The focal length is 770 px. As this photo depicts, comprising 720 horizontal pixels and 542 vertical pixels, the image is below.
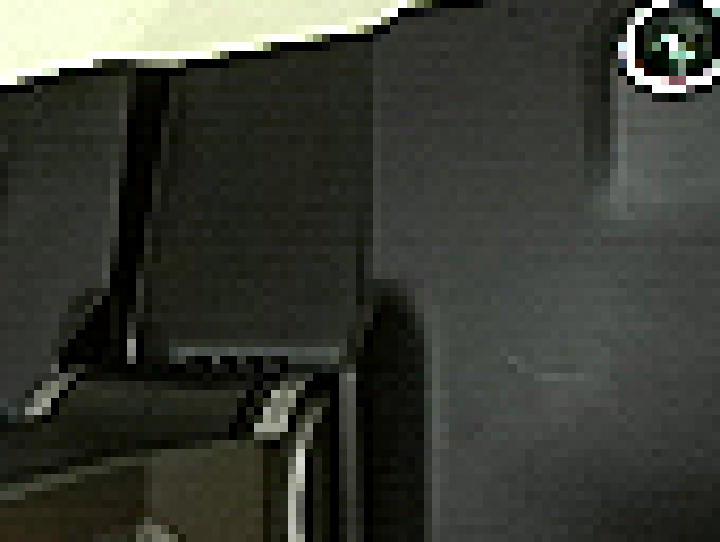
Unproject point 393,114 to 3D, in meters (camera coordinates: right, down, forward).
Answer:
(0.020, -0.099, 0.487)

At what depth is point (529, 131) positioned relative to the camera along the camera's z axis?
46.3 centimetres

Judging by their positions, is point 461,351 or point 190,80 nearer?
point 461,351

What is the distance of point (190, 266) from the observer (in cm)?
55.5

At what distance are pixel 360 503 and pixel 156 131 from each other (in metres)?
0.328

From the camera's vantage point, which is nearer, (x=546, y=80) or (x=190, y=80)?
(x=546, y=80)

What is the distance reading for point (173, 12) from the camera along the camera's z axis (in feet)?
2.914

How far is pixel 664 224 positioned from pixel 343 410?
0.202 m

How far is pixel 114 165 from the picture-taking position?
558 millimetres

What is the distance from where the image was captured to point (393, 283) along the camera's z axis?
0.463 meters

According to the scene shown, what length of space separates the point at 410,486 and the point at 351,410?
6.0 centimetres

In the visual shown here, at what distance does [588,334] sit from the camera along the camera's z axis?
0.439 metres

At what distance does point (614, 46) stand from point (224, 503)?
0.331 meters

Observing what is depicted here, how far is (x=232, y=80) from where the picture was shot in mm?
593

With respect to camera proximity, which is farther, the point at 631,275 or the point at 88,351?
the point at 88,351

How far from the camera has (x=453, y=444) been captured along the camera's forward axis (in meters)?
0.440

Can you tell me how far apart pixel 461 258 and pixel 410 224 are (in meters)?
0.037

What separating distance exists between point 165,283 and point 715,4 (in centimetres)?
39.1

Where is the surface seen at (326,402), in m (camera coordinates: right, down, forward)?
(-0.019, 0.068, 0.403)

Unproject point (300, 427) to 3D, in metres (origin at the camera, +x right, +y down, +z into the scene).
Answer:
(-0.030, 0.077, 0.382)

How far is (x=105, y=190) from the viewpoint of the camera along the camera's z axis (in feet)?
1.826
